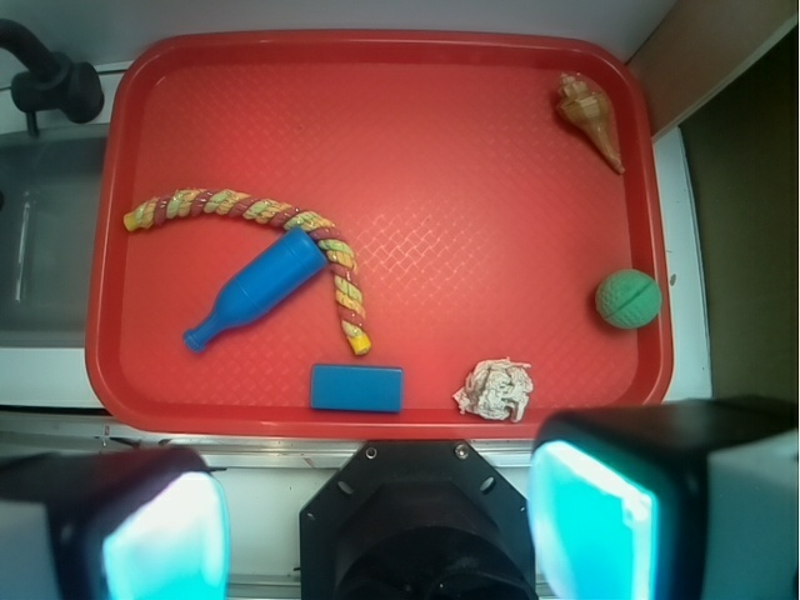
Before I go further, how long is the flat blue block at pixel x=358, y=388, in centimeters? 6.1
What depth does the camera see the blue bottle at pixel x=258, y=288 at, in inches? 10.4
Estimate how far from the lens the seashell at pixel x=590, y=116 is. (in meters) 0.305
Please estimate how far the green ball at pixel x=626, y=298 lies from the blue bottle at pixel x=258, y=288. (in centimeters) 24.3
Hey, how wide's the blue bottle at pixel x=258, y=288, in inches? 1.2
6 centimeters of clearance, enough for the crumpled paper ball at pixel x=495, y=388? Yes
